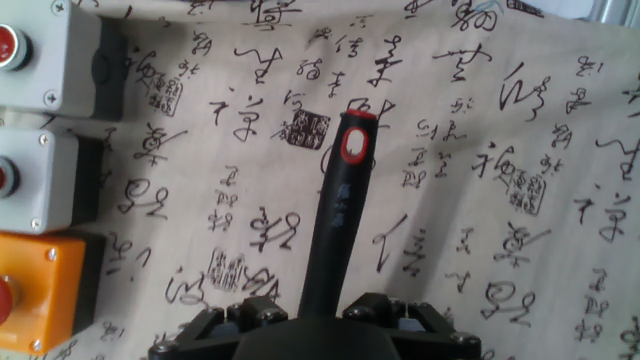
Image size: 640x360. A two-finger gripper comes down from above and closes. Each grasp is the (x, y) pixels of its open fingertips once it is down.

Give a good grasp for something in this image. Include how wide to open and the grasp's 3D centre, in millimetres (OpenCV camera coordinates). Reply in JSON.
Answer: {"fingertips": [[301, 204], [376, 222]], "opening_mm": 48, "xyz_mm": [10, 23, 277]}

